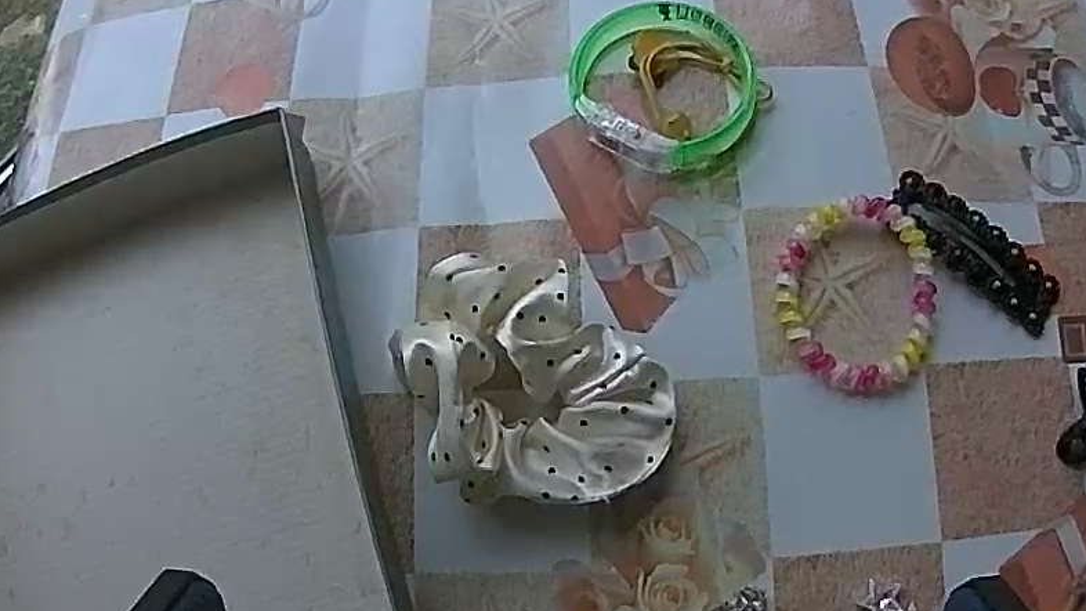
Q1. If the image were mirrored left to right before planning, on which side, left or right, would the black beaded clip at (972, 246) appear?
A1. Left

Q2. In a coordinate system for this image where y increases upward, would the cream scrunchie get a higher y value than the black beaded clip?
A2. No

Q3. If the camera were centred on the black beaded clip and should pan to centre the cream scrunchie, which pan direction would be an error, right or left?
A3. Right

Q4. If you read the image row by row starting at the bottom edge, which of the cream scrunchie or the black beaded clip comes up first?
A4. The cream scrunchie

